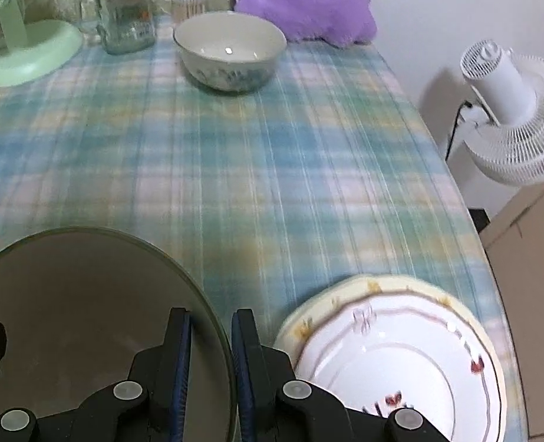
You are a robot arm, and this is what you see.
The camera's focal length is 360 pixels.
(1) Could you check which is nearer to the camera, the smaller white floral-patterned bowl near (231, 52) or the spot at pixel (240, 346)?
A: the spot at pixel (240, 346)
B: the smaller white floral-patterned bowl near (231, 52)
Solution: A
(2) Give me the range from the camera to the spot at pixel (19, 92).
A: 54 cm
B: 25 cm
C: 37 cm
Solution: C
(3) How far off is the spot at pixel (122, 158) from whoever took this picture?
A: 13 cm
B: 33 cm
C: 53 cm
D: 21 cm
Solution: B
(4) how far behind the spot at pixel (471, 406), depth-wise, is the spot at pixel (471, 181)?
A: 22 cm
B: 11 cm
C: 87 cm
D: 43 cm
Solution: C
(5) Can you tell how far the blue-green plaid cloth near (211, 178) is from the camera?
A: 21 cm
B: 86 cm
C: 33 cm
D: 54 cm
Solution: C
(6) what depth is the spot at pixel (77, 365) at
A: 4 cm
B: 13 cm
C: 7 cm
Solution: B
